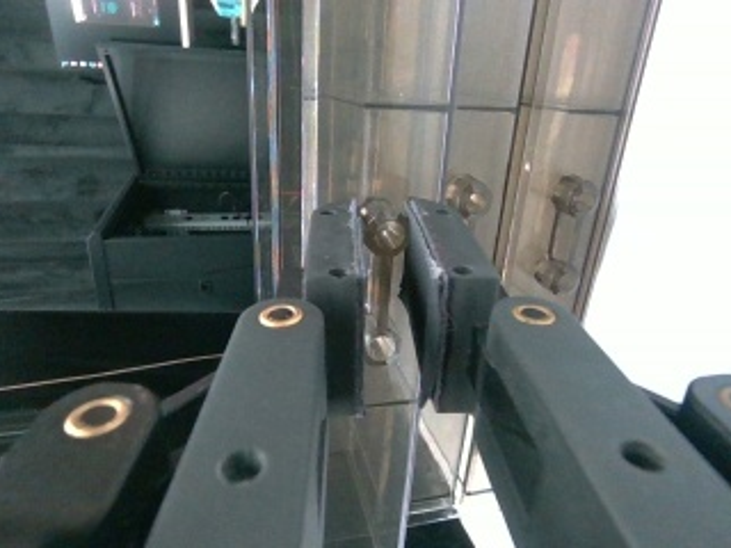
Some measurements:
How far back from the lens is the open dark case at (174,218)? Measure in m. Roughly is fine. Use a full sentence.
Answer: From where the picture was taken, the open dark case at (174,218) is about 1.68 metres away.
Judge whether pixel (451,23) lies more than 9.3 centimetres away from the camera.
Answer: Yep
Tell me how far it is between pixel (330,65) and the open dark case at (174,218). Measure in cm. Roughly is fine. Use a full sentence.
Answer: A string stretched from pixel (330,65) to the open dark case at (174,218) would measure 169 centimetres.
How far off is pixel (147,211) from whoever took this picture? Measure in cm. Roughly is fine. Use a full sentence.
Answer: The camera sees pixel (147,211) at a depth of 168 centimetres.
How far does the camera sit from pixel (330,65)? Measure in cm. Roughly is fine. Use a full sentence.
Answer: Along the camera's viewing axis, pixel (330,65) is 12 centimetres out.
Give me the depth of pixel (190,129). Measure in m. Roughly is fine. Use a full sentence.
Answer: In camera coordinates, pixel (190,129) has a depth of 1.58 metres.
